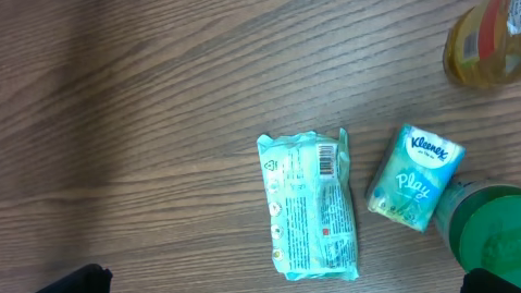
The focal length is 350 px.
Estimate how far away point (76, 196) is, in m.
0.358
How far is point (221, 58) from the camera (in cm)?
31.5
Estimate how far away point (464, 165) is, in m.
0.291
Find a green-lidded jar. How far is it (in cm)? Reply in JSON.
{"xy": [506, 232], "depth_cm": 21.3}
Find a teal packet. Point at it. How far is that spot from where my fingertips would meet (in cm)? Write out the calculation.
Where the fingertips would meet: pixel (292, 285), depth: about 9.5 cm
Teal packet: pixel (305, 158), depth: about 29.3 cm
Forward = object depth - fingertip depth = 29.3 - 9.5 = 19.8 cm
Right of the fingertips: about 1.0 cm
Down from the fingertips: about -3.2 cm
Total distance = sqrt(forward^2 + right^2 + down^2) = sqrt(19.8^2 + 1.0^2 + (-3.2)^2) = 20.1 cm
